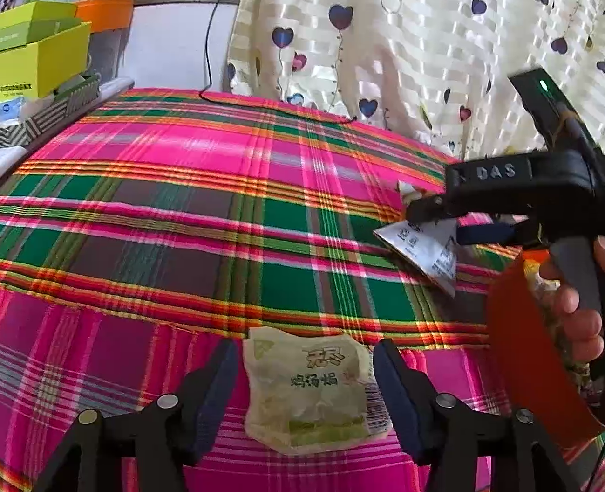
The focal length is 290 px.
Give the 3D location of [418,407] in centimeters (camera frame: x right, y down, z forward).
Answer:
(3.5, 4.7, 7.0)

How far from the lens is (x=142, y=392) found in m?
0.11

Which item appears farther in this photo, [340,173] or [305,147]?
[305,147]

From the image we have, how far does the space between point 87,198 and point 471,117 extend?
84.2 centimetres

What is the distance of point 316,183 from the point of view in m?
0.29

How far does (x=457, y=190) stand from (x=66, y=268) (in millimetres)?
243

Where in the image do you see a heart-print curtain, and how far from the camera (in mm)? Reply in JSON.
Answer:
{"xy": [399, 38], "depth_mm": 445}

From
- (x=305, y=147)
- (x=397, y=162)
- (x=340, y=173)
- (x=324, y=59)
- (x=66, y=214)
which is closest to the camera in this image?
(x=66, y=214)

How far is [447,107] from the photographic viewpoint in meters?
0.60

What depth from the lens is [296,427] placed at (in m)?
0.12

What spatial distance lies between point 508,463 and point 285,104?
56.7 centimetres

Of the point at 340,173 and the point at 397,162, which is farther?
the point at 397,162

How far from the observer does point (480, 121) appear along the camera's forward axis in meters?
0.63

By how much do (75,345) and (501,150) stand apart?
962 mm

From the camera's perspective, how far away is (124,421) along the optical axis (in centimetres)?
6.0

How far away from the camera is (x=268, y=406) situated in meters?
0.12

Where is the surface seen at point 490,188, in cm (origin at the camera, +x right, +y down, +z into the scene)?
(9.6, -3.2, 12.3)

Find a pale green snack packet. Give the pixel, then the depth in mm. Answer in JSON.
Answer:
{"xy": [310, 395], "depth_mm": 130}

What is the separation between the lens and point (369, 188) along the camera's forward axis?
0.32 m
